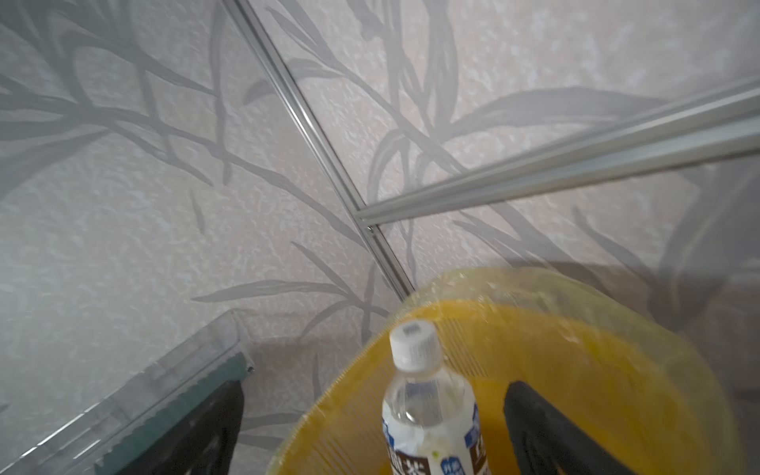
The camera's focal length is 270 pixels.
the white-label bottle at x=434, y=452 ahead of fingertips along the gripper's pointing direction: 0.020m
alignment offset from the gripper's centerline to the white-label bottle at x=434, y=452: right 0.036m / down 0.076m
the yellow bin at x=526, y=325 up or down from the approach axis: down
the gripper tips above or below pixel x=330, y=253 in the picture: below
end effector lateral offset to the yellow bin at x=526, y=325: right 0.132m
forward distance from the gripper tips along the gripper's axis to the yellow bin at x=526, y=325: 0.105m
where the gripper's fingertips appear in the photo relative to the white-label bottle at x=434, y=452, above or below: above
